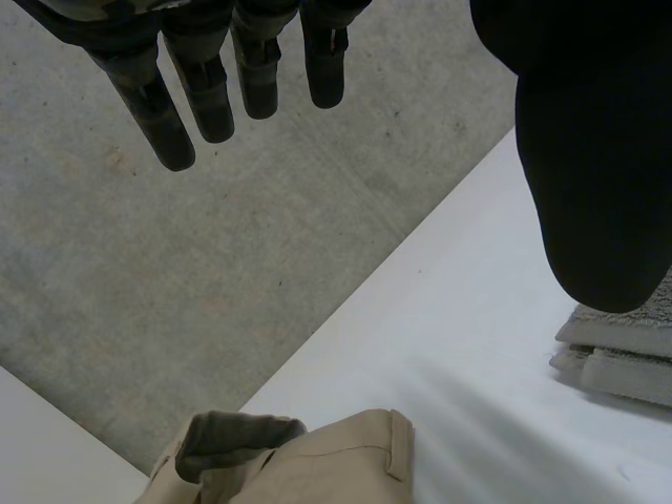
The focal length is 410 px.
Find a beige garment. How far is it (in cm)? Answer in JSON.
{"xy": [306, 462], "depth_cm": 30.4}
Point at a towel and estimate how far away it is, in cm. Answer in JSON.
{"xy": [620, 352], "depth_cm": 21.3}
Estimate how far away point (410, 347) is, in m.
0.430
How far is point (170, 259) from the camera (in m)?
0.632
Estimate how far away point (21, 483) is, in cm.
47.8
